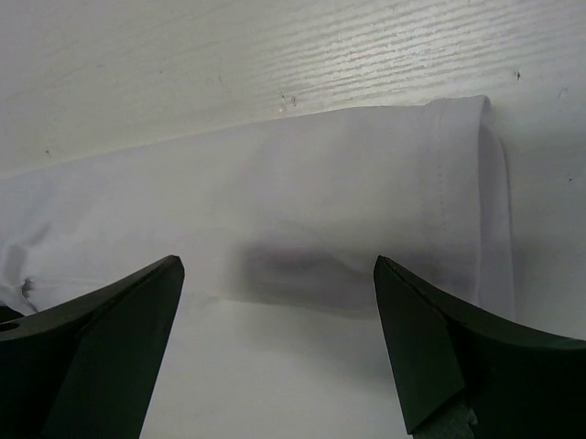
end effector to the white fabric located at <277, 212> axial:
0.041 m
